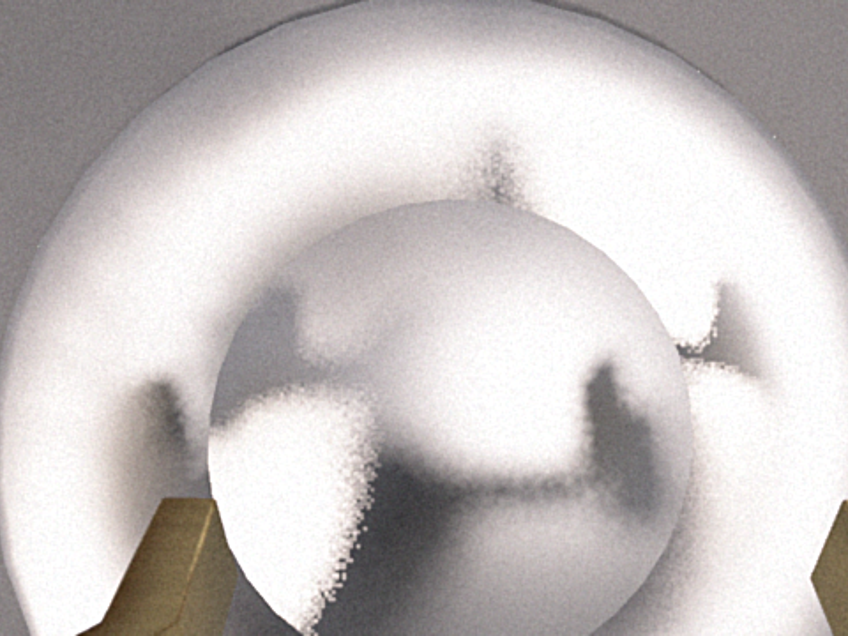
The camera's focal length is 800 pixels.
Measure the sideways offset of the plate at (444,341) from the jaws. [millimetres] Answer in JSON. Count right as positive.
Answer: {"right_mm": -14}
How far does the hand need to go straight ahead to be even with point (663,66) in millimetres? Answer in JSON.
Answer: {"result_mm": 108}
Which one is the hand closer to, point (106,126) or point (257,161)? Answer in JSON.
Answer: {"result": "point (257,161)"}
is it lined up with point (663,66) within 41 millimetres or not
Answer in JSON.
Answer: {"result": false}
